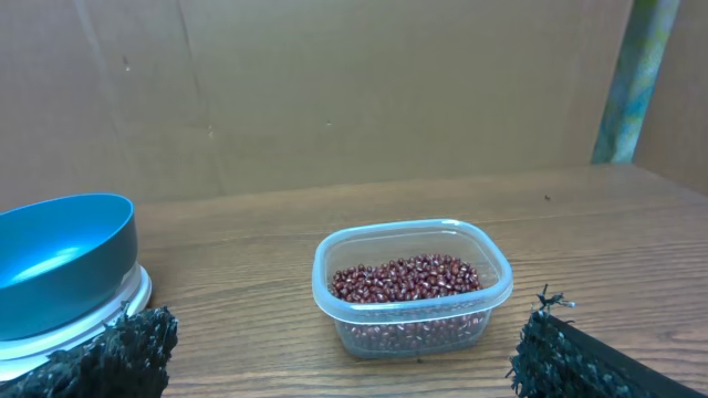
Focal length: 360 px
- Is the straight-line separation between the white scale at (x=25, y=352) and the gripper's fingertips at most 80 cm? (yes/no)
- yes
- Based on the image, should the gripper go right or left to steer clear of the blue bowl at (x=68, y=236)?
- right
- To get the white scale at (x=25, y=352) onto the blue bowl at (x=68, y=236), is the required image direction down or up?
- up
